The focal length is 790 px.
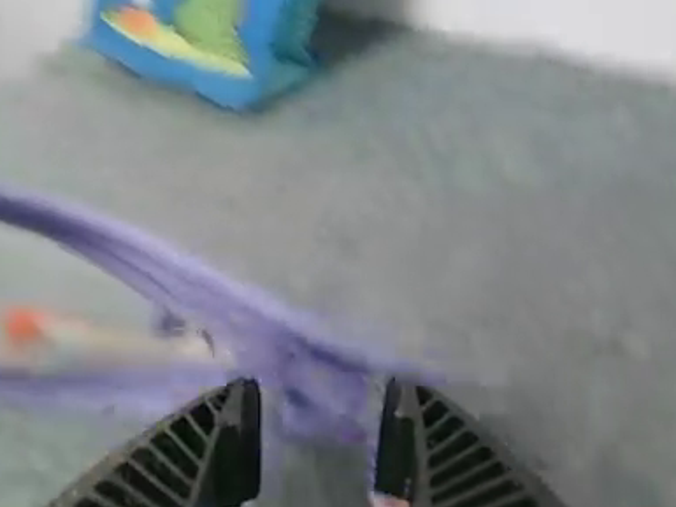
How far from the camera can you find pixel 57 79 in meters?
0.590

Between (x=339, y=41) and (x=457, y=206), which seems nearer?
(x=457, y=206)

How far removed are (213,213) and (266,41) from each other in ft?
0.410

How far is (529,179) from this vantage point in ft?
1.360

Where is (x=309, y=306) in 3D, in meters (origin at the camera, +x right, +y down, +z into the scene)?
(-0.013, 0.025, 0.376)

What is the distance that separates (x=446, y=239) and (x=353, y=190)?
0.067 m

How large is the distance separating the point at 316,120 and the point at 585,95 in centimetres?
15.9

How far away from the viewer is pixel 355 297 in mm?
375

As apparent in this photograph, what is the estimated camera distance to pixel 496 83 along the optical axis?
48.3 centimetres

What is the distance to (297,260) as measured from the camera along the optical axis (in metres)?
0.400

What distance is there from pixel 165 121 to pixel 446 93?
184mm

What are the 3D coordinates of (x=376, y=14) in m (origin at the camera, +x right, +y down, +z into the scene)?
(0.028, -0.175, 0.578)

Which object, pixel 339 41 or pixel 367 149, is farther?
pixel 339 41

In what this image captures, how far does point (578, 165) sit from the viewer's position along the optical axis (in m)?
0.415

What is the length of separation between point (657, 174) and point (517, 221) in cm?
7.6

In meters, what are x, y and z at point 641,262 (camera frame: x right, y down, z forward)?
(0.137, 0.004, 0.360)

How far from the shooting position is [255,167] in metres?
0.464

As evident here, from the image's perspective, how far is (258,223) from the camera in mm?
427

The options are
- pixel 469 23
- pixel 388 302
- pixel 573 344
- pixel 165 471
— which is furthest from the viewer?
pixel 469 23

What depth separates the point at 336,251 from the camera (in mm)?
399

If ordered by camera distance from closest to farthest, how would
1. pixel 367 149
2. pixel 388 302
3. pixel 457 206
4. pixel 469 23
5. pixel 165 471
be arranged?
pixel 165 471, pixel 388 302, pixel 457 206, pixel 367 149, pixel 469 23

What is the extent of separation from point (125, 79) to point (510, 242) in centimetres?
32.6

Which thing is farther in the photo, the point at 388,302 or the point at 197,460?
the point at 388,302
